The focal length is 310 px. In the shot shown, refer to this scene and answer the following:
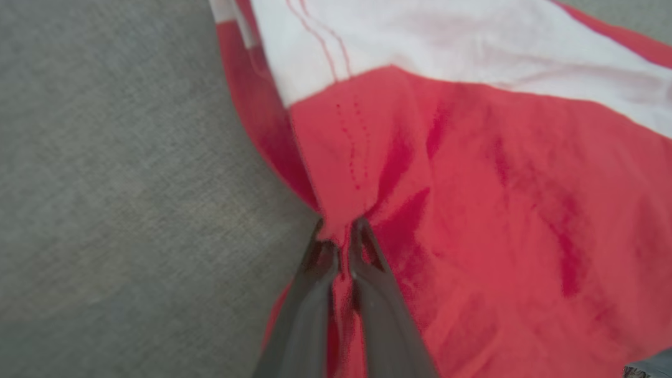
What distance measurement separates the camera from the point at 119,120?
87 millimetres

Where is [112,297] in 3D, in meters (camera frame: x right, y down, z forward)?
(-0.064, 0.031, 0.090)

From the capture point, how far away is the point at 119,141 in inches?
3.45

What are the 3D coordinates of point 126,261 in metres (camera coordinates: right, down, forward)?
(-0.060, 0.021, 0.091)

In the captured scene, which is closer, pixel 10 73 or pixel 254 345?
pixel 10 73

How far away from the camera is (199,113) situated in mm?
94

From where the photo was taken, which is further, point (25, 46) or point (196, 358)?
point (196, 358)

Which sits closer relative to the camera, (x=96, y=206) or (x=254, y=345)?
(x=96, y=206)

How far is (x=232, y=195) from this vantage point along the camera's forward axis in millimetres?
100

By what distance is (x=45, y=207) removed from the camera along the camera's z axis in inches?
3.26

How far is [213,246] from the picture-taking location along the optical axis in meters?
0.099

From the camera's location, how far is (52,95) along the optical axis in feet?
0.266

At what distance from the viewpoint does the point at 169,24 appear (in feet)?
0.294

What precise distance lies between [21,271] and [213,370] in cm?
6.1

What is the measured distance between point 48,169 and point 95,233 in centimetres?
2.1

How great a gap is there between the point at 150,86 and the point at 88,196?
0.115 feet

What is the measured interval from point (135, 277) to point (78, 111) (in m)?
0.049

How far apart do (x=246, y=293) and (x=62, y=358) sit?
0.052m

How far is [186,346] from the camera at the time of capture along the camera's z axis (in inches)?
3.89

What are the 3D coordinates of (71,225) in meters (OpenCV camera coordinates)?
(-0.072, 0.010, 0.085)

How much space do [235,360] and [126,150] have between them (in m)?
0.075
